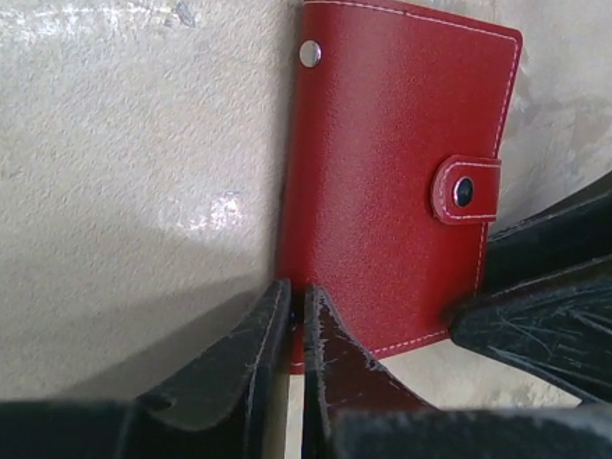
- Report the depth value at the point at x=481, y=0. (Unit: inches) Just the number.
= 7.4
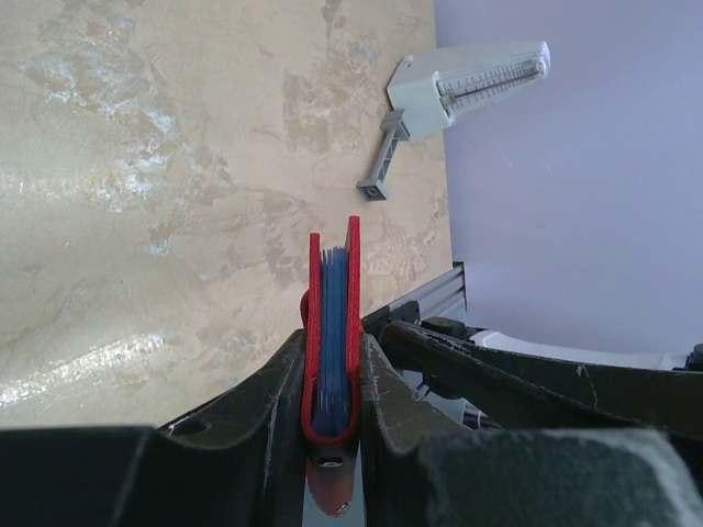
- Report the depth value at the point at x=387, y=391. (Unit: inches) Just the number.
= 3.5
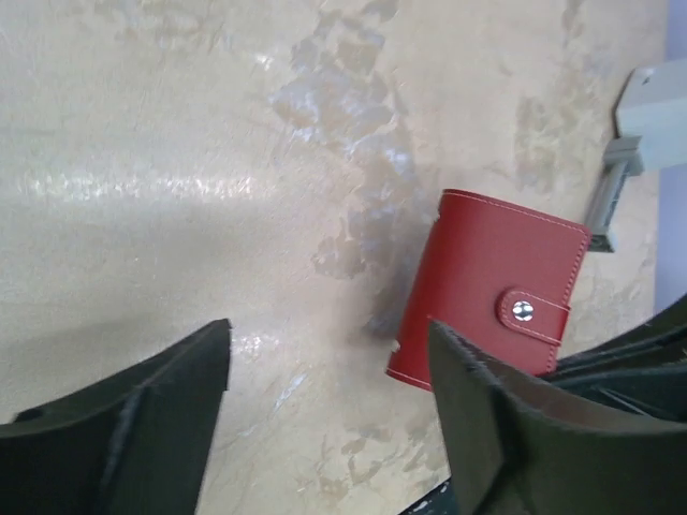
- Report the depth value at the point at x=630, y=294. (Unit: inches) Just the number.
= 21.7
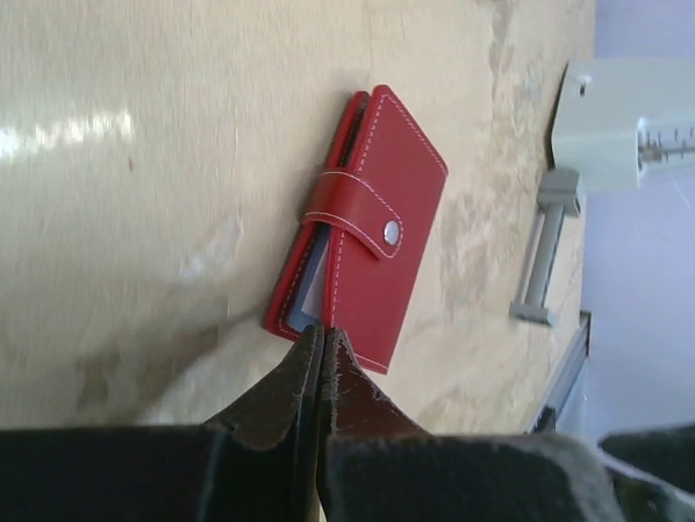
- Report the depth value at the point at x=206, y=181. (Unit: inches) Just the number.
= 5.5
